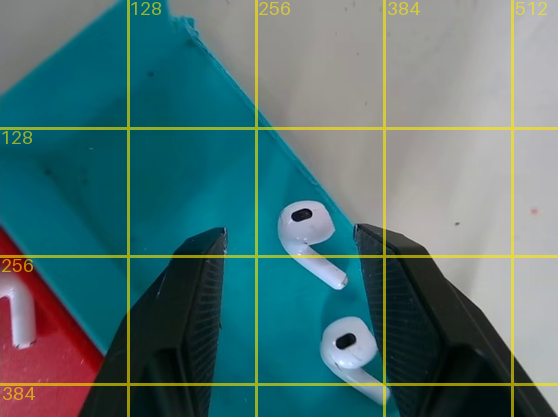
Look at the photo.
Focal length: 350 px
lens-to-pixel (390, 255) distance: 3.1 inches
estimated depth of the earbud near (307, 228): 4.2 inches
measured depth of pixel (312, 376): 4.7 inches
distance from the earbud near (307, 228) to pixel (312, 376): 2.1 inches
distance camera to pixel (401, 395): 2.9 inches
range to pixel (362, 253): 4.3 inches
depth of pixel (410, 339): 2.7 inches
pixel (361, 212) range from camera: 5.1 inches
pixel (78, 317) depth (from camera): 3.4 inches
